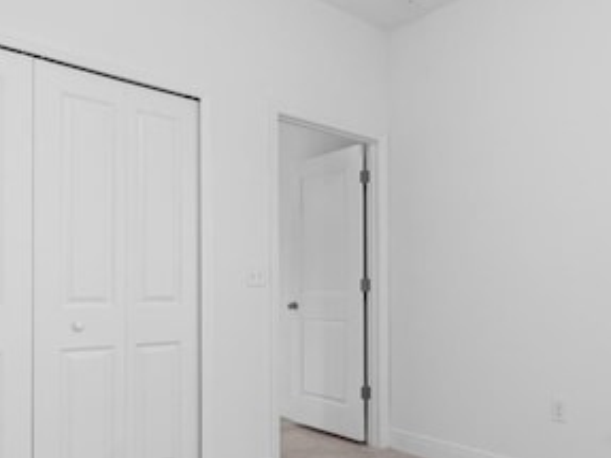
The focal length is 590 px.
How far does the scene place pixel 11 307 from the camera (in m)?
2.55

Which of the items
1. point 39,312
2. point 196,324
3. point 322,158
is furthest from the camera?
point 322,158

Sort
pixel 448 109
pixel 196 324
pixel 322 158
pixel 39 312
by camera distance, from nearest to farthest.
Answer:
pixel 39 312
pixel 196 324
pixel 448 109
pixel 322 158

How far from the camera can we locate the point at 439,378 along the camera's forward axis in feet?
11.9

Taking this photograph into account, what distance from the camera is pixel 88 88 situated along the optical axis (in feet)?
9.44

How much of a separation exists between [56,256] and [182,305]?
2.13 ft

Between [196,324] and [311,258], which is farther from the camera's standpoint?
[311,258]

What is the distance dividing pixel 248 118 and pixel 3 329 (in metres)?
1.65

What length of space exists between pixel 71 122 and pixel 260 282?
1.24 meters

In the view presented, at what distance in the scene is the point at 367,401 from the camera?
404 centimetres

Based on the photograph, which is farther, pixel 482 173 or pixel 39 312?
pixel 482 173

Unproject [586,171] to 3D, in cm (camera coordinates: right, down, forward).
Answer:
(146, -29, 297)

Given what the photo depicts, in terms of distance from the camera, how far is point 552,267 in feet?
10.1

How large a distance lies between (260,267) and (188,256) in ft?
1.46

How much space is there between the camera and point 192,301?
310cm

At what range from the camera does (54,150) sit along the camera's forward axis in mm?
2745

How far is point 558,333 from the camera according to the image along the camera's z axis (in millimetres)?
2998

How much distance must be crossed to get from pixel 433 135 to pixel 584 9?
1.12 m

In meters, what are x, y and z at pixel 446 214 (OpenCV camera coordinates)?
(0.90, -0.08, 3.70)

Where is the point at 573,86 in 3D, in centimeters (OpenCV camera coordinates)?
(142, -74, 309)

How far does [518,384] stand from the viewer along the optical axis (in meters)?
3.17

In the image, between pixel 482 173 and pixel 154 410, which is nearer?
pixel 154 410

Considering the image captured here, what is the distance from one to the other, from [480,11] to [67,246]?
8.80ft
